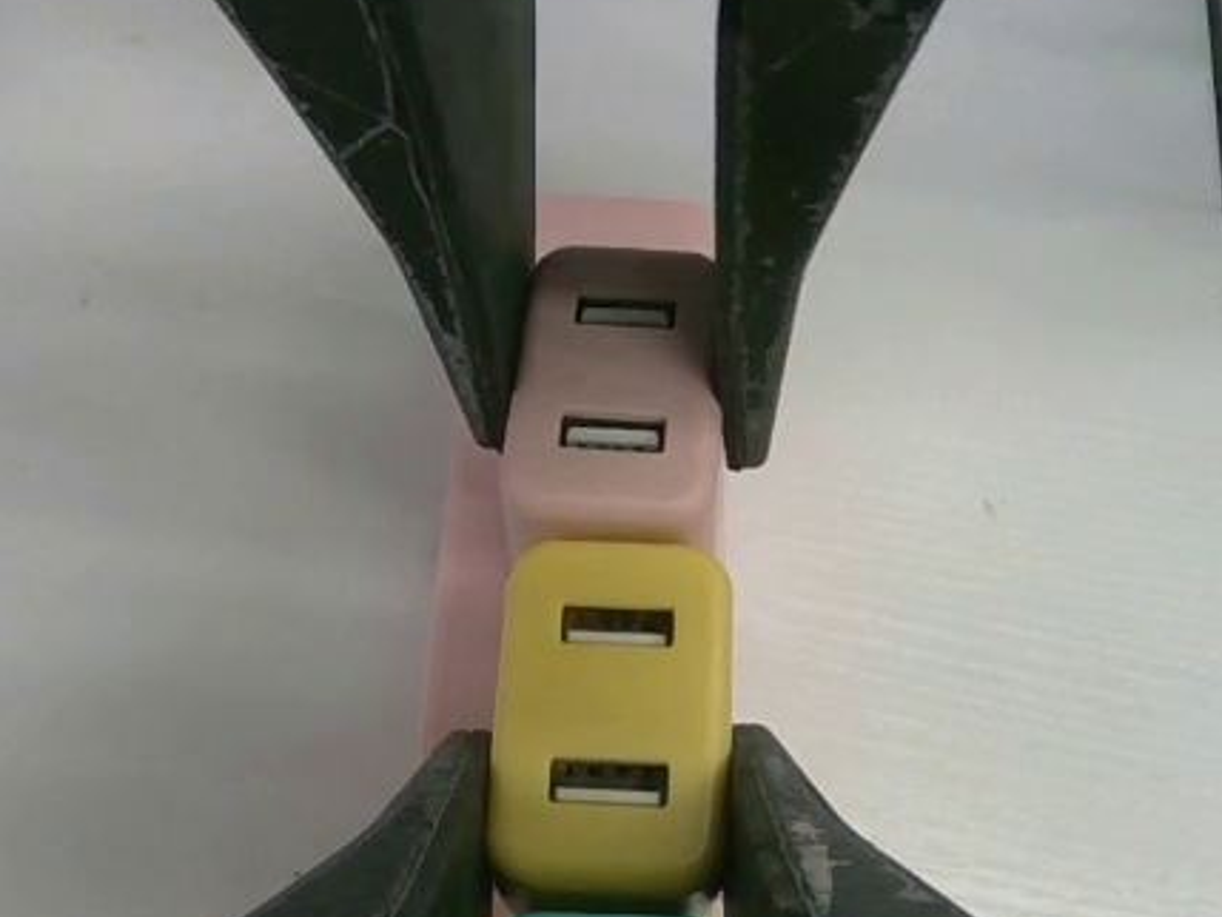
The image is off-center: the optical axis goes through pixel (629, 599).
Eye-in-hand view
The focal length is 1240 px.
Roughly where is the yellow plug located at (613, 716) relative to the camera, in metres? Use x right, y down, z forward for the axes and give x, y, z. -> -0.002, 0.012, 0.130
